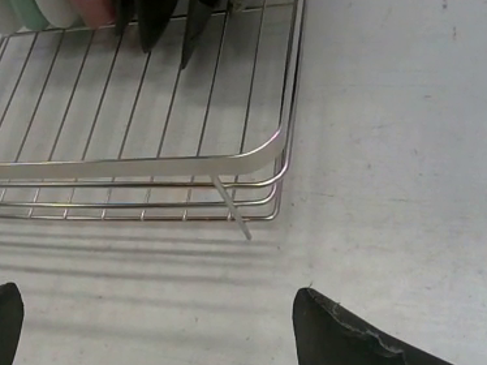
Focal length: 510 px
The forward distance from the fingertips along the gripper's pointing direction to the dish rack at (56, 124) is 274 millimeters.
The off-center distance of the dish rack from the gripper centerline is 100 millimeters left.
